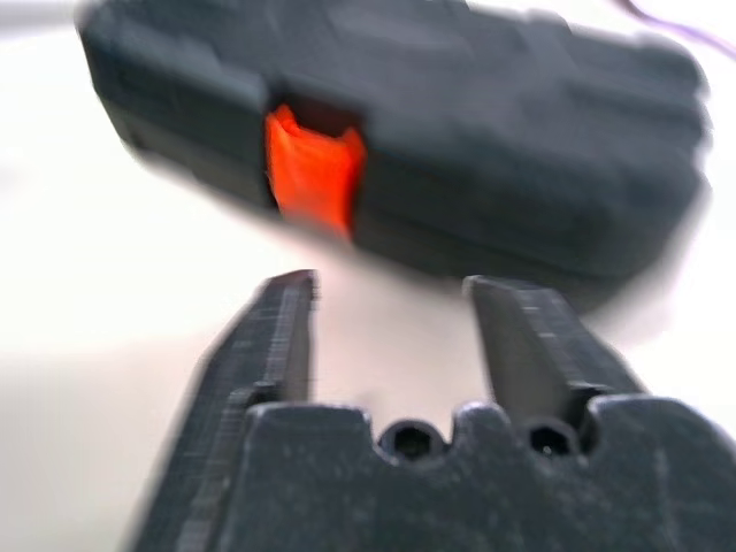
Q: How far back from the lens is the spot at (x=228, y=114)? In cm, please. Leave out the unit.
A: 14.9
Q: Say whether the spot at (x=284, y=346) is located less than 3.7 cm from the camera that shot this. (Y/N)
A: N
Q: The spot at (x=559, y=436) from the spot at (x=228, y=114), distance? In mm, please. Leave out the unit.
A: 136
